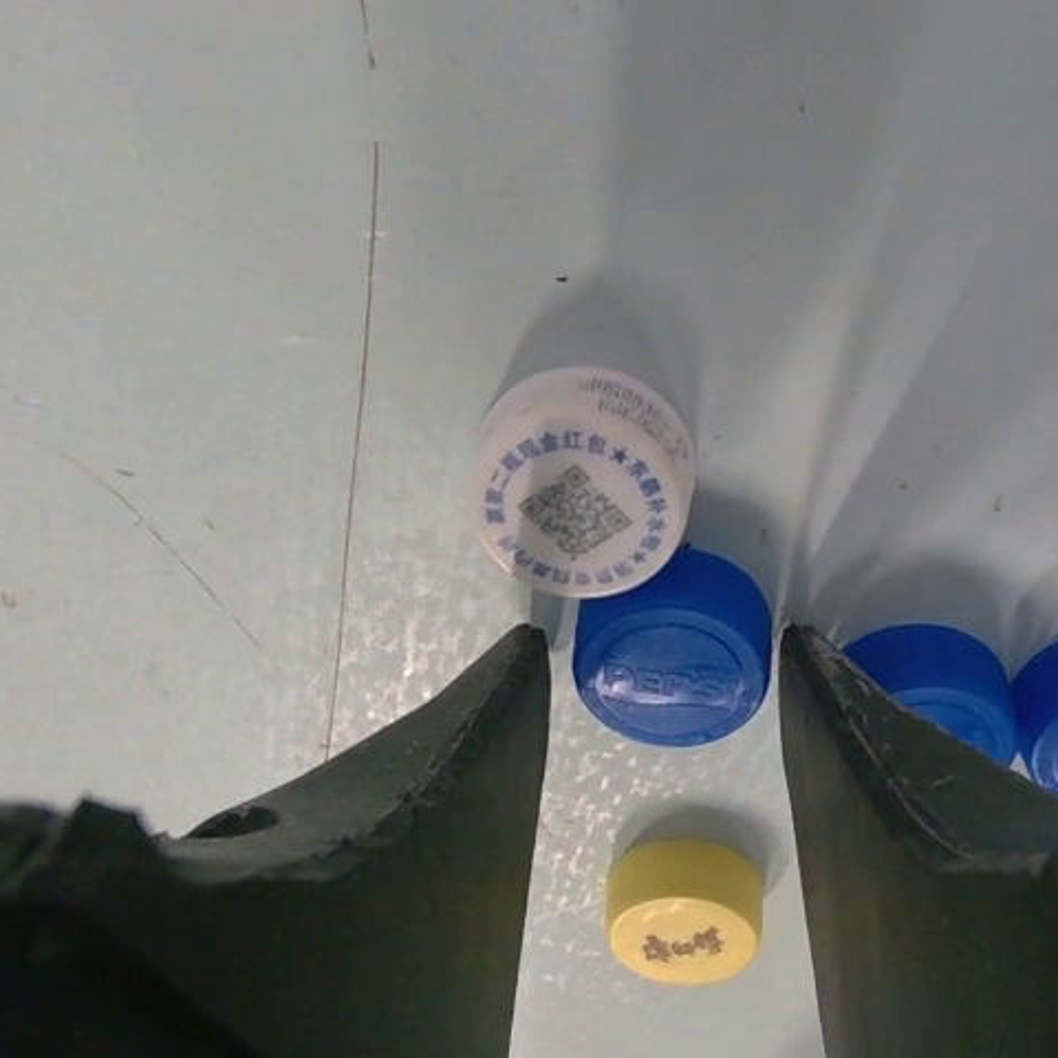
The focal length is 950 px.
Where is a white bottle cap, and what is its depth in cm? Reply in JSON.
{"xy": [589, 452], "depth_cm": 11.8}
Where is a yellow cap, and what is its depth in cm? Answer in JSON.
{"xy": [686, 882], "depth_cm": 17.1}
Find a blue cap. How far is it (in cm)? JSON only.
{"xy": [673, 640], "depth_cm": 13.4}
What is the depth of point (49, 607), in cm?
15.4
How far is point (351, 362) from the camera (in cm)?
12.7
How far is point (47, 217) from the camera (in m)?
0.118
